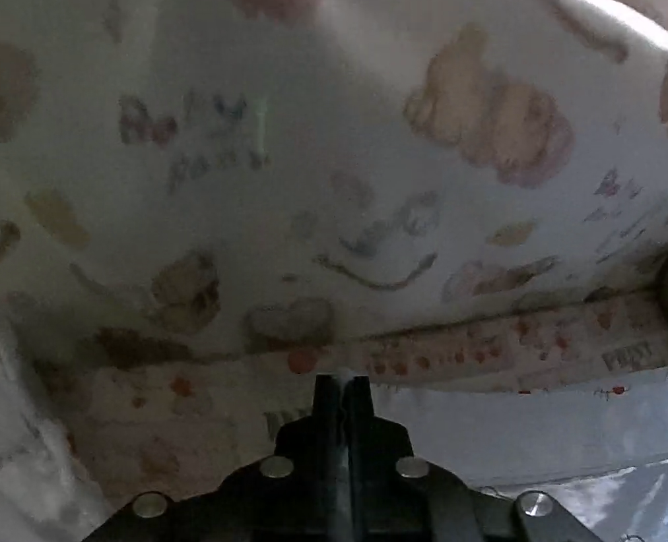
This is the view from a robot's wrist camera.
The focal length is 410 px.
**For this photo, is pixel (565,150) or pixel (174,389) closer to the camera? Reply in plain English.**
Pixel (565,150), by the look of it.

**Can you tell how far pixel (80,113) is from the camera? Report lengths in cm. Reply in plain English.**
Roughly 7.4 centimeters from the viewpoint.

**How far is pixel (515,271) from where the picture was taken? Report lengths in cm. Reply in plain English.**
It's about 15.8 centimeters away.

